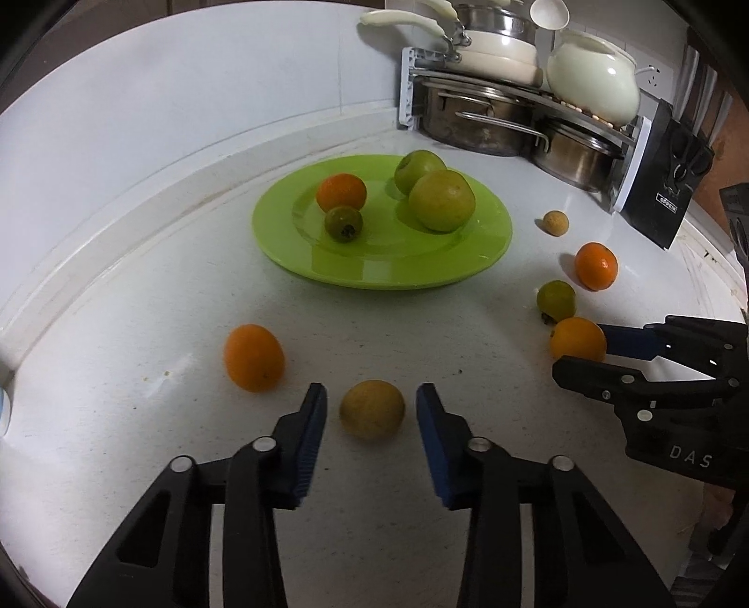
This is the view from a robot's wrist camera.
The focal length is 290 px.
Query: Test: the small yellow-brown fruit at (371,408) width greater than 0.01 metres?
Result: yep
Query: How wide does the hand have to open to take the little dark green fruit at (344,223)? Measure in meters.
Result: The real-world width of the little dark green fruit at (344,223) is close to 0.028 metres.
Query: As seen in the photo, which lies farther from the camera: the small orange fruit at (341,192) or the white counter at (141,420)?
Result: In terms of distance to the camera, between the small orange fruit at (341,192) and the white counter the larger belongs to the small orange fruit.
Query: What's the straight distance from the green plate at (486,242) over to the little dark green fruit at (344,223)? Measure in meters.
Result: Measured point to point, the green plate and the little dark green fruit at (344,223) are 0.106 metres apart.
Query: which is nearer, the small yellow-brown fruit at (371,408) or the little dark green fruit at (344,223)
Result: Looking at the small yellow-brown fruit at (371,408) and the little dark green fruit at (344,223), the camera sits closer to the small yellow-brown fruit.
